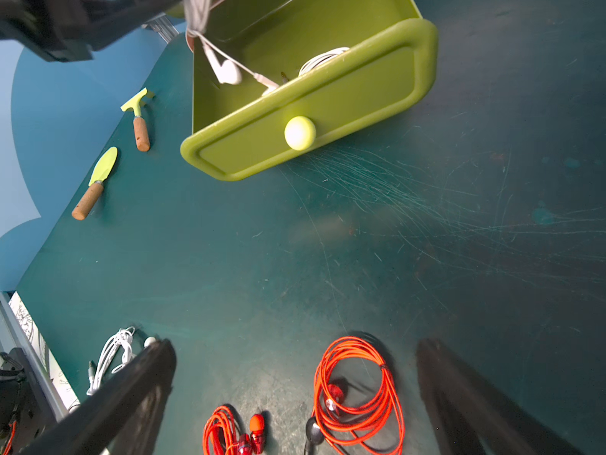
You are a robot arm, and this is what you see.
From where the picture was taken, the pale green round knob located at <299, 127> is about 19 cm away.
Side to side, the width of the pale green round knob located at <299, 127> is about 2 cm.
